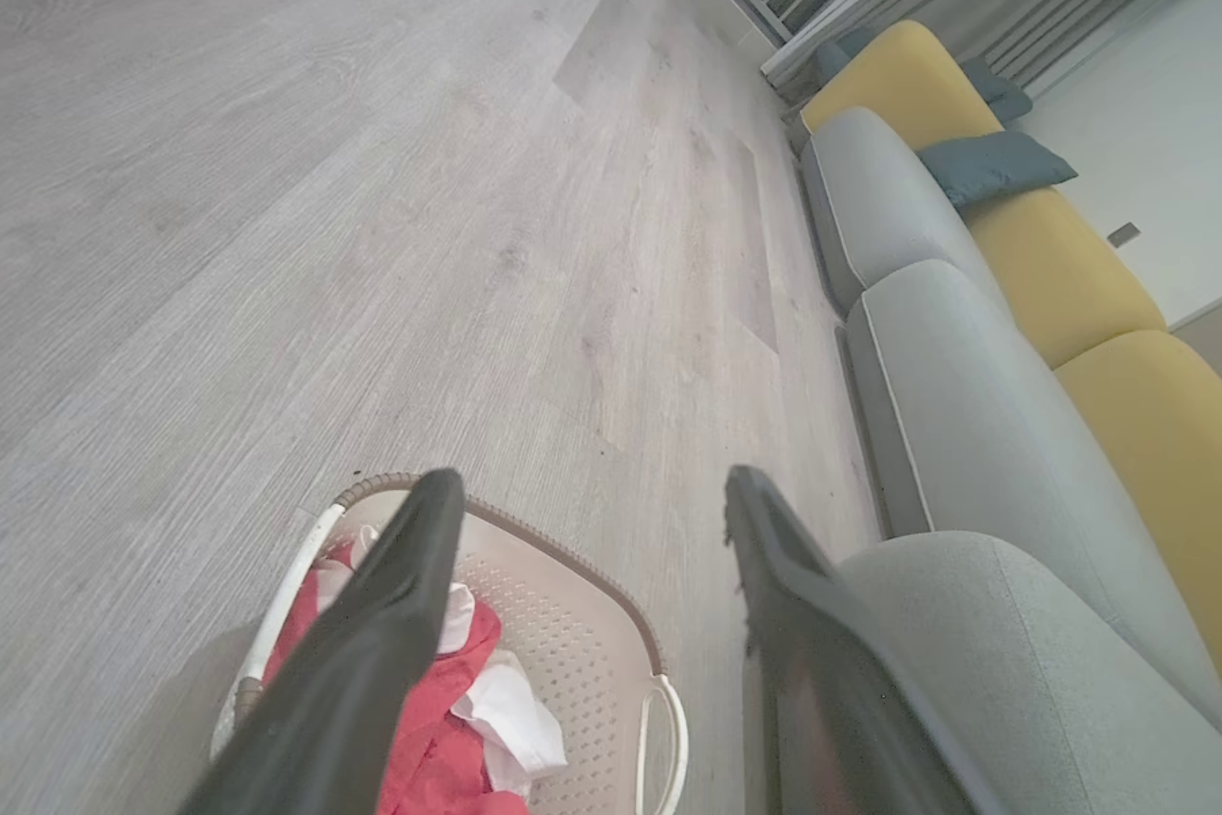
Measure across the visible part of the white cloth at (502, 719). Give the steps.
Physical span ≈ 9.2 cm
Opposite edges: (476, 679), (539, 777)
Apparent span = sqrt((539 - 476)^2 + (777 - 679)^2) = 117 px
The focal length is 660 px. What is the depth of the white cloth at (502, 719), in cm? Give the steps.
Distance from the camera = focal length * physical span / apparent span = 660 * 9.2 / 117 = 51.9 cm
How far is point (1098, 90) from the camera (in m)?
3.178
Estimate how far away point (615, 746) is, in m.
0.523
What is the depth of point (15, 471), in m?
0.452
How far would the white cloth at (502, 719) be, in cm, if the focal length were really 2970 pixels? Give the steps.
Distance from the camera = focal length * physical span / apparent span = 2970 * 9.2 / 117 = 233.5 cm
